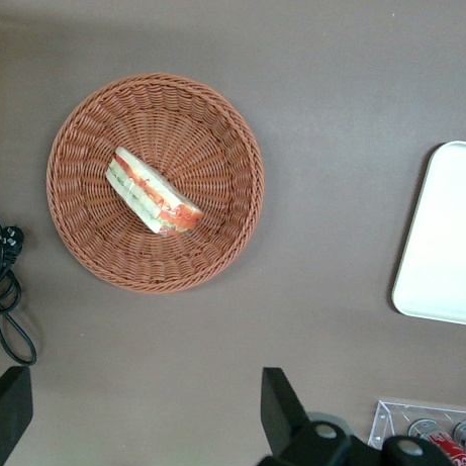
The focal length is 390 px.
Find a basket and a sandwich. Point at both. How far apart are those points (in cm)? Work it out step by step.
Basket: pixel (211, 132), depth ≈ 55.3 cm
Sandwich: pixel (152, 190), depth ≈ 48.0 cm
Offset across the image ≈ 12.1 cm
Depth offset = 55.3 - 48.0 = 7.3 cm
Distance = √(offset across the image² + depth offset²) = √(12.1² + 7.3²) = 14.1 cm
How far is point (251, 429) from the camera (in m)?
0.66
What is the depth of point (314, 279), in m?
0.61
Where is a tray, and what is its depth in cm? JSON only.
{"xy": [457, 243], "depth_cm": 58.9}
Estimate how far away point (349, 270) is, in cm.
60.2
